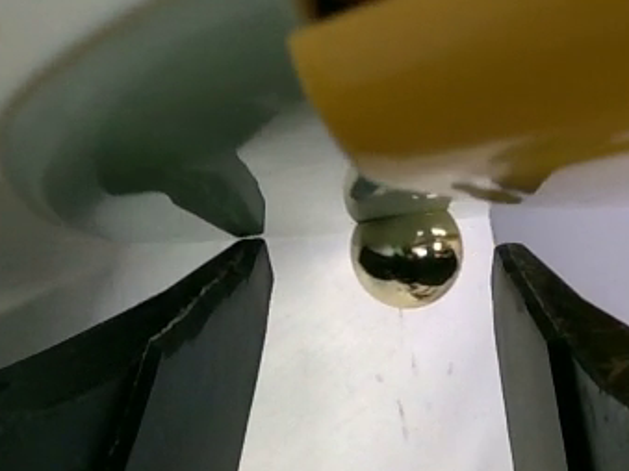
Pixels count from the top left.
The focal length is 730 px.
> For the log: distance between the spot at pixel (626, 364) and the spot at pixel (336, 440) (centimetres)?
16.1 centimetres.
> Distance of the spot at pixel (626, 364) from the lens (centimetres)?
8.1 centimetres.
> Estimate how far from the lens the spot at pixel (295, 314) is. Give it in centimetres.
22.1 centimetres.
